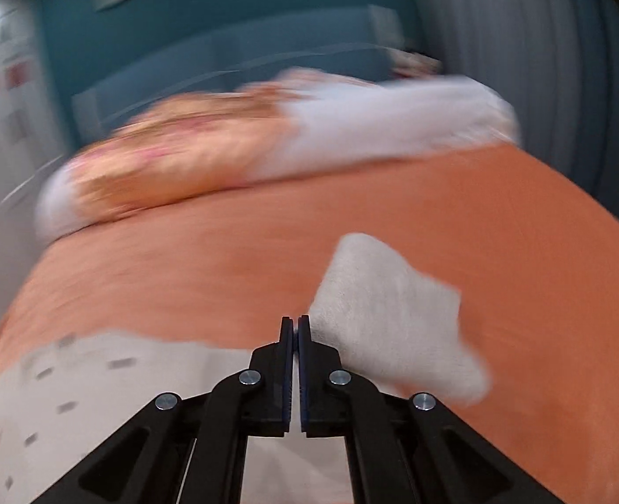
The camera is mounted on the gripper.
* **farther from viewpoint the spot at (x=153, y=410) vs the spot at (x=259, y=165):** spot at (x=259, y=165)
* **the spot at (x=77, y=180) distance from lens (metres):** 0.59
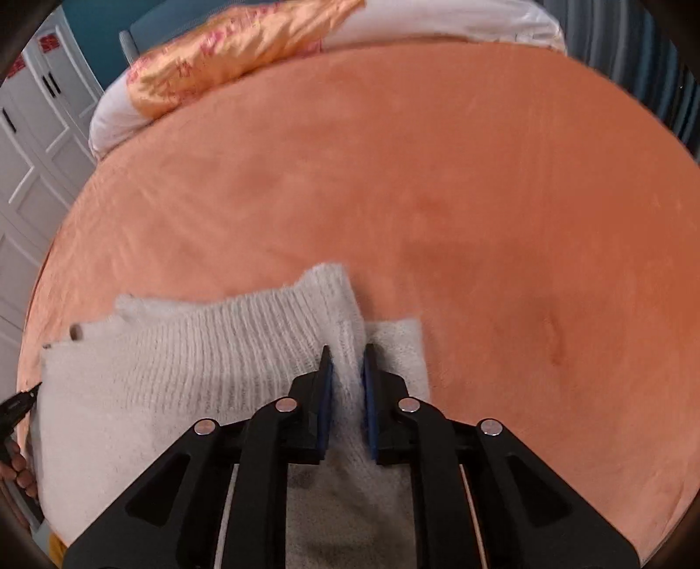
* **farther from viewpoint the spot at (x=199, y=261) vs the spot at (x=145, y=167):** spot at (x=145, y=167)
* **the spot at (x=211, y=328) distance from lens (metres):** 0.15
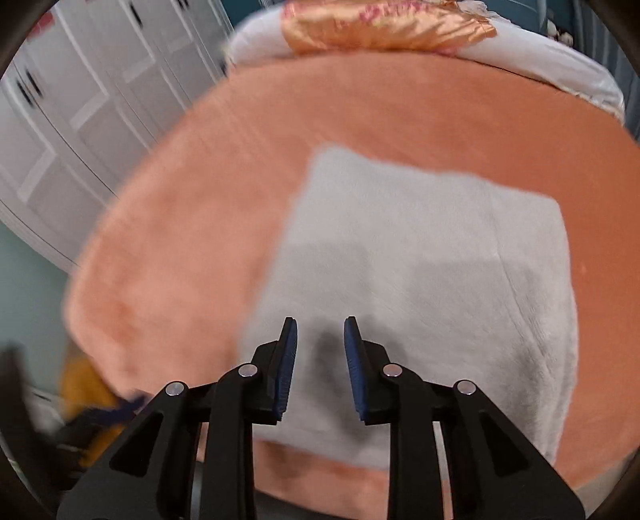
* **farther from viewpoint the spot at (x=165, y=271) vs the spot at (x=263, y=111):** spot at (x=263, y=111)
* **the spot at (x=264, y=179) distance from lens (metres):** 0.36
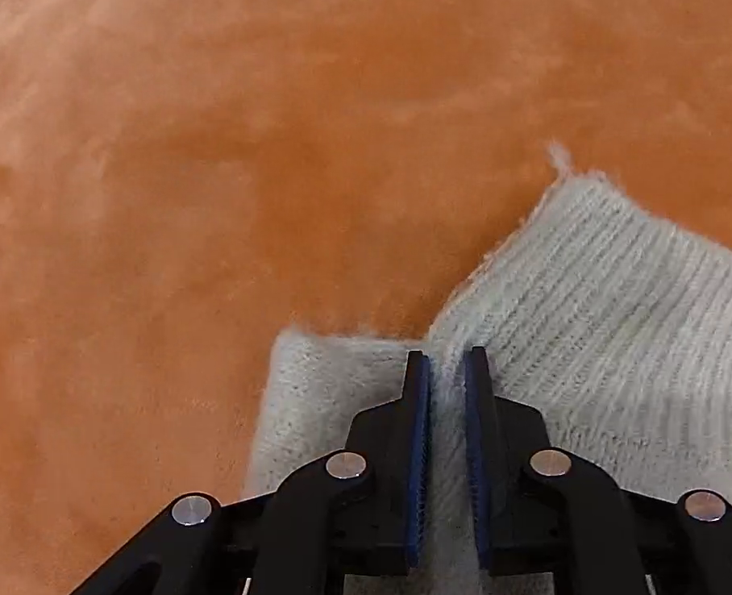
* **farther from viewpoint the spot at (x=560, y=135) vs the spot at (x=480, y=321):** spot at (x=560, y=135)
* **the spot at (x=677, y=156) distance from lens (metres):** 0.15
